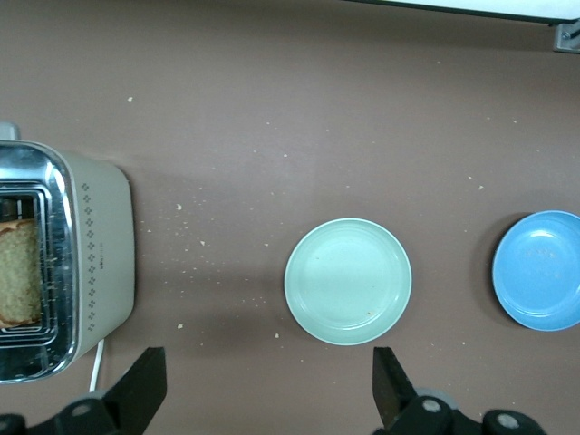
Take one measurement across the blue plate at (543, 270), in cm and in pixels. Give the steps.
Actual span: about 19.0 cm
Edges: (535, 213), (535, 329)
Span in pixels = 329 - 213 = 116 px
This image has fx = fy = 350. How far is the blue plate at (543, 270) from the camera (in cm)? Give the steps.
Depth = focal length * actual span / span in pixels = 350 * 19.0 / 116 = 57.3 cm
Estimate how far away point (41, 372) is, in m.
0.36
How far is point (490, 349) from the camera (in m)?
0.59
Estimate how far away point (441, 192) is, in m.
0.57
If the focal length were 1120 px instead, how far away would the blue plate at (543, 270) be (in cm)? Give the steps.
Depth = focal length * actual span / span in pixels = 1120 * 19.0 / 116 = 183.4 cm
